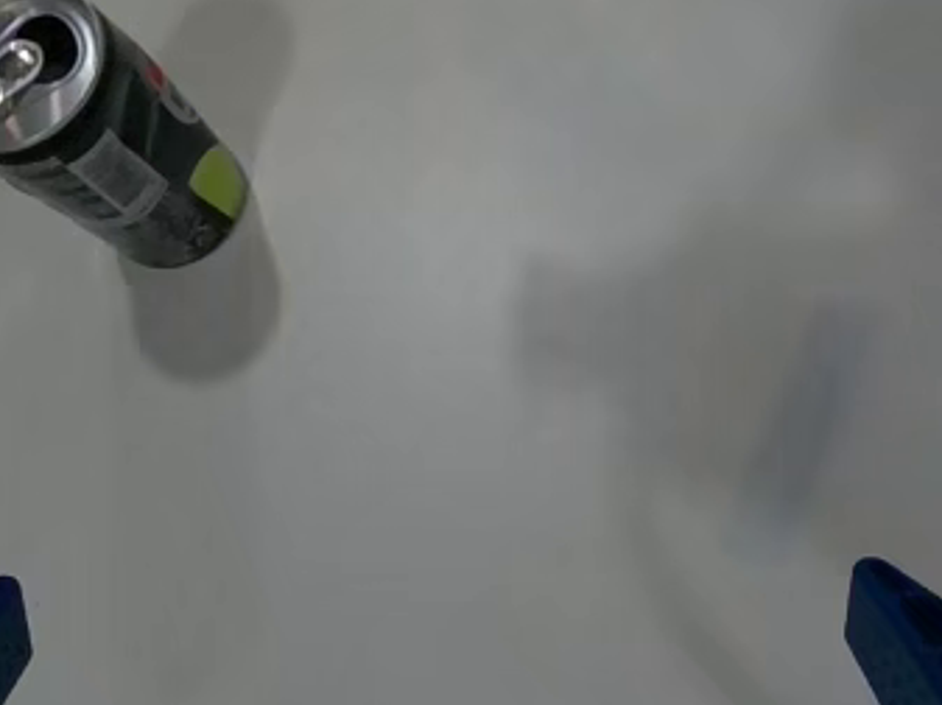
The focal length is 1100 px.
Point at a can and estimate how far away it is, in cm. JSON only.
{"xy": [46, 90], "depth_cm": 29.3}
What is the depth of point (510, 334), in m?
0.35
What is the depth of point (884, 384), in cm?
32.5
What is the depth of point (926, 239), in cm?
33.5
